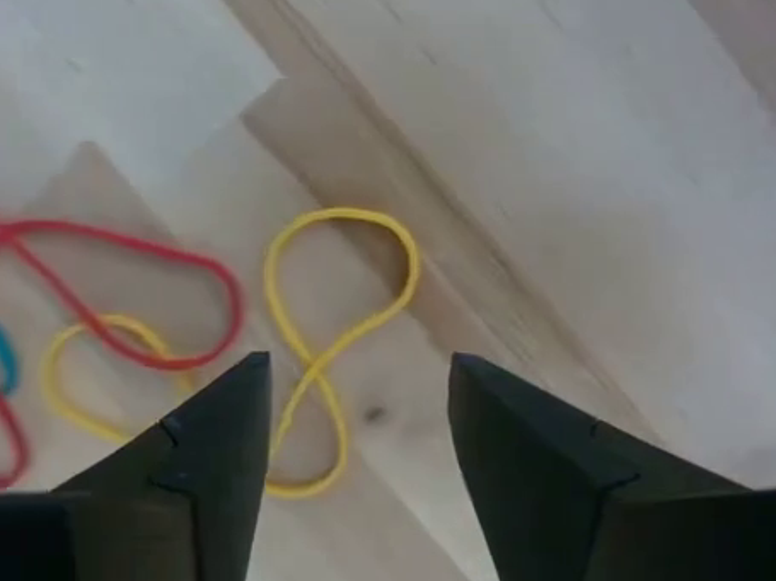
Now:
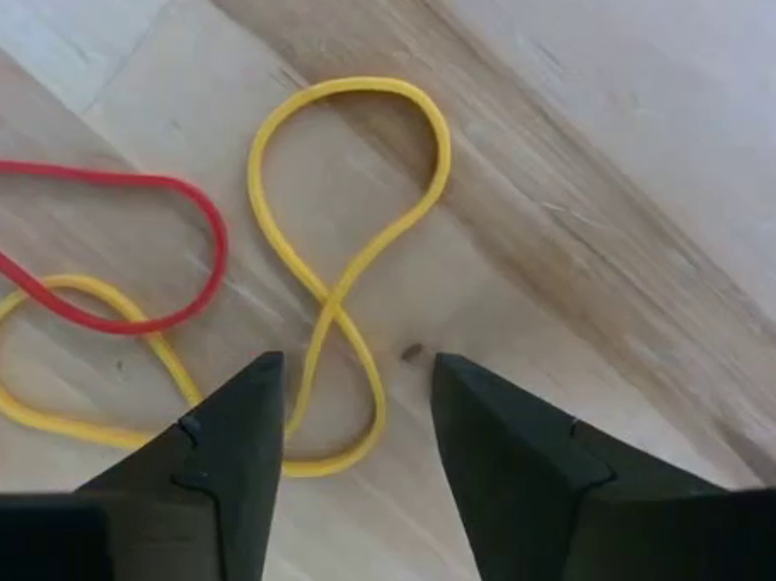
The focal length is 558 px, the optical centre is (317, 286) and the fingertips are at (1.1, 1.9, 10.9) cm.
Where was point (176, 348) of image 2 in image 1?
[194, 384]
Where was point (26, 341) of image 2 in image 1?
[83, 361]
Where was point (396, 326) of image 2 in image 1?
[362, 393]
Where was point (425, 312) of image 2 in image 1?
[385, 386]
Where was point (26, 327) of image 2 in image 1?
[86, 351]
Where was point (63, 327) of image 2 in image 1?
[112, 355]
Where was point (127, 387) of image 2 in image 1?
[150, 407]
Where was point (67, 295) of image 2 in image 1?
[116, 331]
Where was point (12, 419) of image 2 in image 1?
[61, 416]
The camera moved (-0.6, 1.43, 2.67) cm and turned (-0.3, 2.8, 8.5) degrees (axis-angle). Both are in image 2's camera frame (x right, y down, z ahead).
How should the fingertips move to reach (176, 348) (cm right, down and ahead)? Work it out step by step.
Same point in image 1: (194, 384)
Lens distortion: small
Corrected for the turn = (194, 384) rotated by (0.3, -2.8, -8.5) degrees = (181, 401)
Parallax in y = 401 − 348 = 53 px
Pixels from centre = 401 − 286 = 115 px
Depth = (focal length × move down − pixels from centre × move ahead) / parallax = (558 × 1.43 − 115 × 2.67) / 53 = (797.94 − 307.05) / 53 = 490.89 / 53 = 9.3 cm
Right of the camera = (x − centre x) × depth / focal length = (176 − 317) × 9.3 / 558 = -2.4 cm
Down from the camera = (y − centre y) × depth / focal length = (348 − 286) × 9.3 / 558 = 1.0 cm
From the fingertips = (right, down, depth) − fingertips = (-2.4, 1.0, 9.3) − (1.1, 1.9, 10.9) = (-3.5, -0.9, -1.6) cm
If I closed now, would that point be between the fingertips? maybe
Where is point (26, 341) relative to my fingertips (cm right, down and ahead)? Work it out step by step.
Same point in image 1: (83, 361)
Lens distortion: small
Corrected for the turn = (83, 361) rotated by (0.3, -2.8, -8.5) degrees = (64, 396)
Parallax in y = 396 − 341 = 55 px
Pixels from centre = 396 − 286 = 110 px
Depth = (focal length × move down − pixels from centre × move ahead) / parallax = (558 × 1.43 − 110 × 2.67) / 55 = (797.94 − 293.7) / 55 = 504.24 / 55 = 9.2 cm
Right of the camera = (x − centre x) × depth / focal length = (26 − 317) × 9.2 / 558 = -4.8 cm
Down from the camera = (y − centre y) × depth / focal length = (341 − 286) × 9.2 / 558 = 0.9 cm
From the fingertips = (right, down, depth) − fingertips = (-4.8, 0.9, 9.2) − (1.1, 1.9, 10.9) = (-5.9, -1.0, -1.7) cm
If I closed now, would that point be between the fingertips? no
